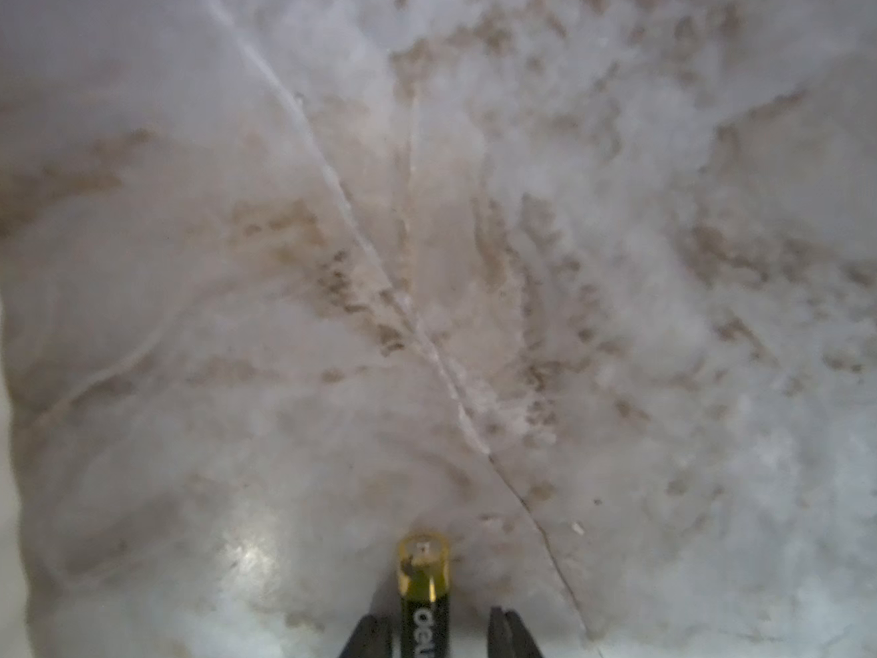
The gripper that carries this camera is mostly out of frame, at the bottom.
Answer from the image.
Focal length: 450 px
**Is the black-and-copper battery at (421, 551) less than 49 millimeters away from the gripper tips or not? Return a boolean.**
true

